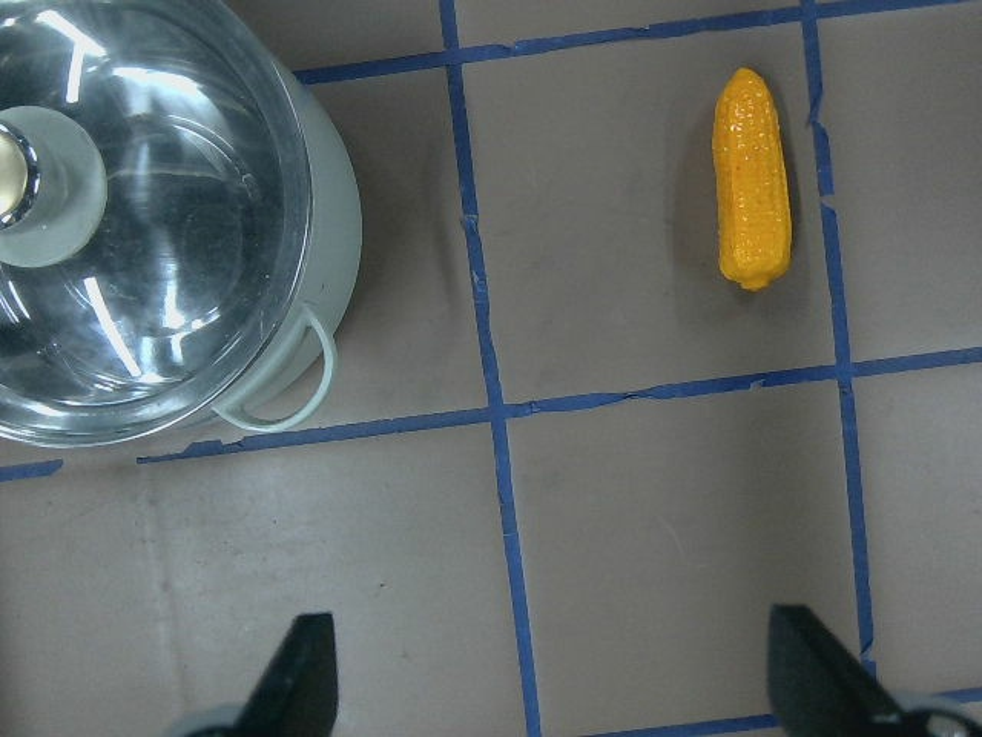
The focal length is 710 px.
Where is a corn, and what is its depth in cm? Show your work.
Location: (752, 177)
Edge pixels: (745, 67), (758, 291)
Size in pixels = √((758 - 745)² + (291 - 67)²) = 224 px
Physical size ≈ 13.9 cm
Depth = focal length × physical size / size in pixels = 710 × 13.9 / 224 = 44.1 cm
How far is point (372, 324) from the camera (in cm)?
48.2
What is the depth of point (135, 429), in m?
0.351
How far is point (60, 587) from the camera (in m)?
0.497
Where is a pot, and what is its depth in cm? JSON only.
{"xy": [155, 232], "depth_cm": 37.1}
